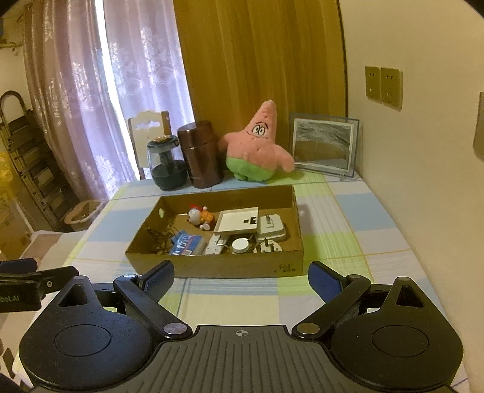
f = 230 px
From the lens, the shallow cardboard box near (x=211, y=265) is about 0.381 metres away.
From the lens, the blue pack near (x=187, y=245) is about 0.441 metres away.
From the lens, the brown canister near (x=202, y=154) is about 0.648 metres away.
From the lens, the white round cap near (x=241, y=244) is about 0.424 metres away.
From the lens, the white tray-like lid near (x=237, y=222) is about 0.486 metres away.
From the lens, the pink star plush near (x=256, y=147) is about 0.607 metres away.
